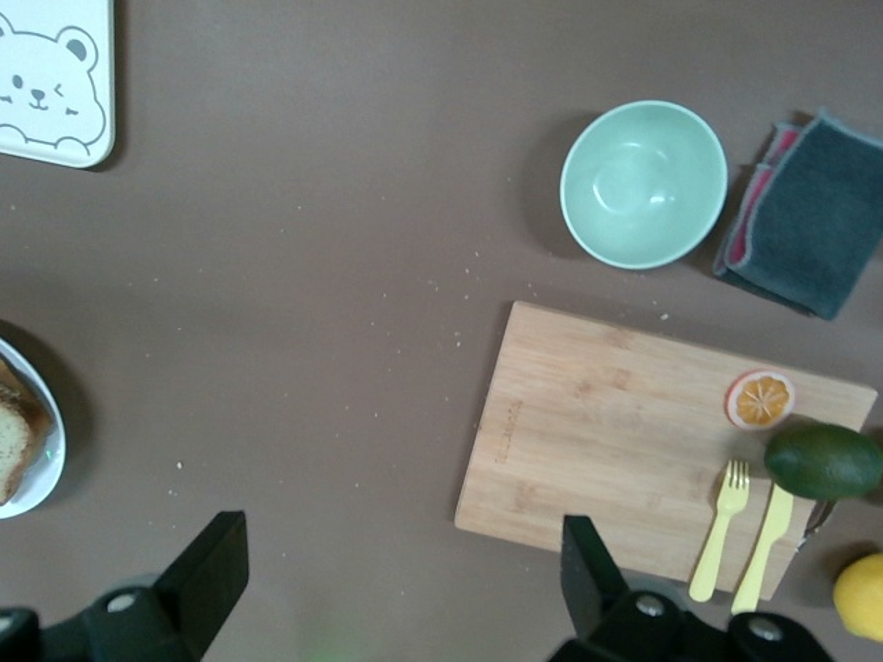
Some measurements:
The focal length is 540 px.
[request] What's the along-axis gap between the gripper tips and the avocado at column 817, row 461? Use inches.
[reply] About 9.9 in, forward only.
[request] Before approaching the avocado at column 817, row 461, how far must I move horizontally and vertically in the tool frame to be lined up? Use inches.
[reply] The gripper should go 12.3 in right and 2.9 in down.
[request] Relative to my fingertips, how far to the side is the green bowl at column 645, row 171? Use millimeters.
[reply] Approximately 171 mm right.
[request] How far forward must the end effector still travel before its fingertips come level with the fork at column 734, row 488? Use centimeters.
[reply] 30.7 cm along the approach axis.
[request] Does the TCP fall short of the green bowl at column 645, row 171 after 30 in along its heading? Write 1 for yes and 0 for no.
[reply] 0
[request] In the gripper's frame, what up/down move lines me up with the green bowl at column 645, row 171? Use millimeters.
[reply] It's 157 mm up in the gripper's frame.
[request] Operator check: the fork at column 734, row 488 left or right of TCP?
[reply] Looks like right.
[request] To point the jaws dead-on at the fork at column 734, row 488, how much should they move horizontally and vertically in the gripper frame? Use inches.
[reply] The alignment correction needed for the fork at column 734, row 488 in the tool frame is 11.0 in right and 4.7 in down.
